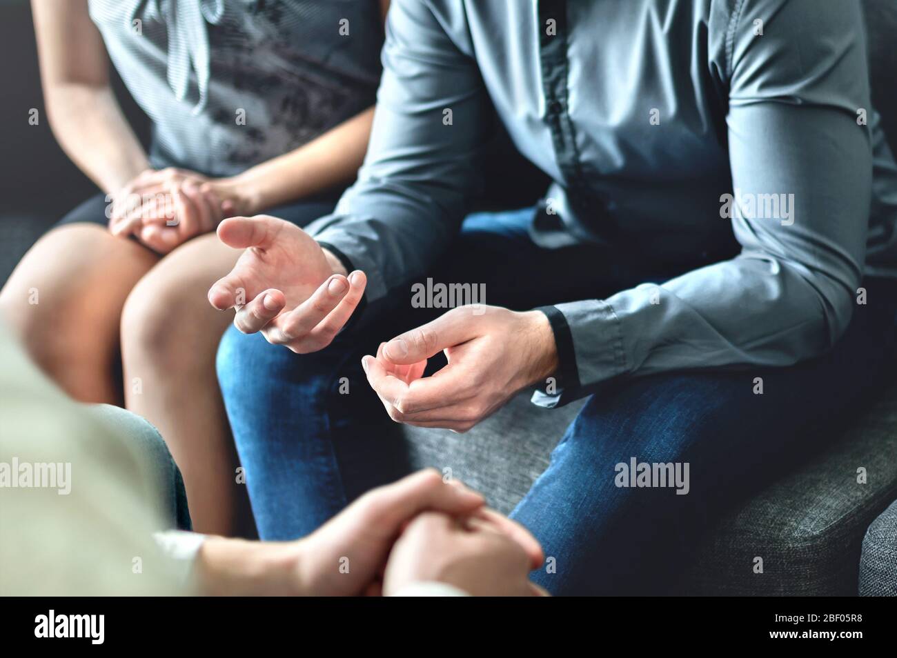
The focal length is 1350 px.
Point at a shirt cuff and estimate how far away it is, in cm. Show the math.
Pixel: (583, 350)
Endpoints: (565, 403), (599, 299)
Apparent span = √((599 - 565)² + (403 - 299)²) = 109 px
True span ≈ 9.5 cm
Distance = focal length × true span / apparent span = 1350 × 9.5 / 109 = 117.7 cm
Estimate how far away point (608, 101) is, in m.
1.278
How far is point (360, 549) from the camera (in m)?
0.919
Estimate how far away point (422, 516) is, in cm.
91.9
